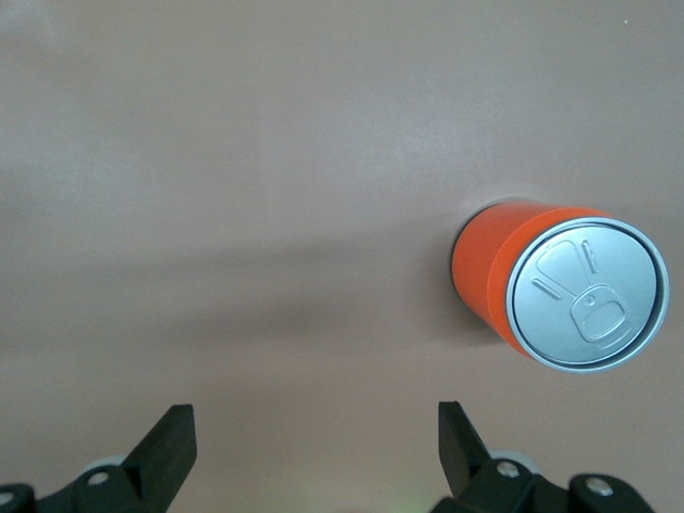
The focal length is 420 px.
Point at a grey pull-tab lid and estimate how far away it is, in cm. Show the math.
Position in the image: (588, 293)
Edges: (587, 218), (587, 371)
Span in pixels = 371 − 218 = 153 px
True span ≈ 16.4 cm
Depth = focal length × true span ÷ span in pixels = 420 × 16.4 ÷ 153 = 45.0 cm
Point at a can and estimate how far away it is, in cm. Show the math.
Position in the image: (569, 282)
Edges: (523, 352), (595, 209)
Span in pixels = √((595 − 523)² + (352 − 209)²) = 160 px
True span ≈ 16.5 cm
Depth = focal length × true span ÷ span in pixels = 420 × 16.5 ÷ 160 = 43.3 cm
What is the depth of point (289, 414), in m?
0.666
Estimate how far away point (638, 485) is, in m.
0.675
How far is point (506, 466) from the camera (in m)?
0.113
